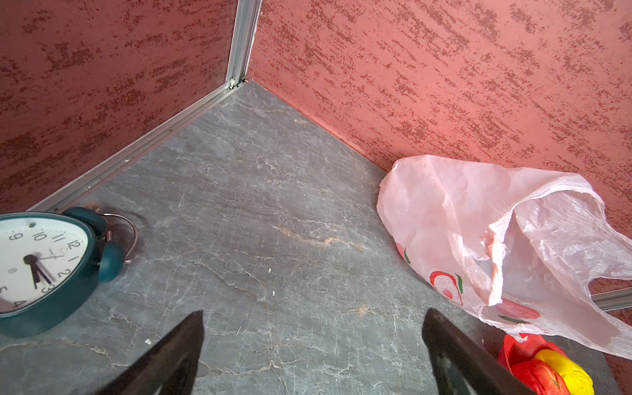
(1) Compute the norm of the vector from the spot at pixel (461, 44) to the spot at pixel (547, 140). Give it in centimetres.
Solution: 26.1 cm
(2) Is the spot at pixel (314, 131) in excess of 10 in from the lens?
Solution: yes
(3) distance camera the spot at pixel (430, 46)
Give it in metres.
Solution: 0.414 m
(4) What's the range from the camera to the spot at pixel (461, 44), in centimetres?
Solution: 39.8 cm
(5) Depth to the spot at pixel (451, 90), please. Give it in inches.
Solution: 17.6 in
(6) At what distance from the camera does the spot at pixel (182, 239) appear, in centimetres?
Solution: 28.5 cm
